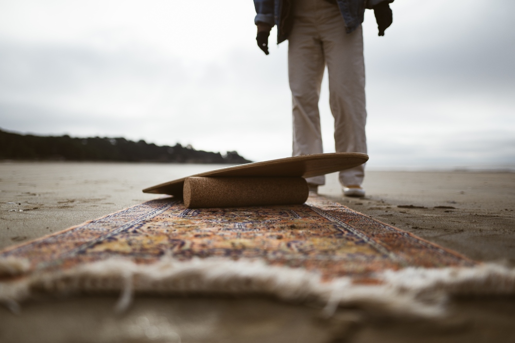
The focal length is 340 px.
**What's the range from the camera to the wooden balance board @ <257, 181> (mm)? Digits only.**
1169

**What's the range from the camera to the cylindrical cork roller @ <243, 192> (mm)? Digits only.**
1132

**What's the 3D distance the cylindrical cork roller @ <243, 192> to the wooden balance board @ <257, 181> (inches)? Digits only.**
2.7

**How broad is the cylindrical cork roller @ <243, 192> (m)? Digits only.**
0.094

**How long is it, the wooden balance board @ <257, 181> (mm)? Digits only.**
753

